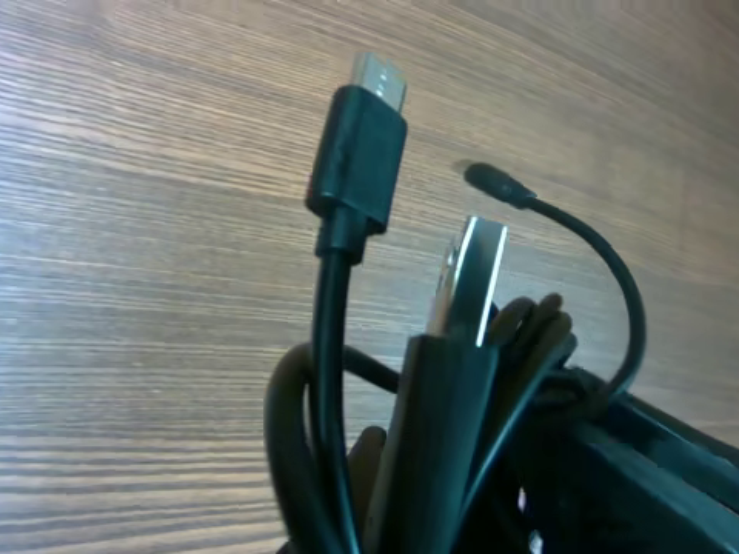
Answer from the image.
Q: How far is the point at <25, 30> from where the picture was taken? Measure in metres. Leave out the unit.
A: 0.231
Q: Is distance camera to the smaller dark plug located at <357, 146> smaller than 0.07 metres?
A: No
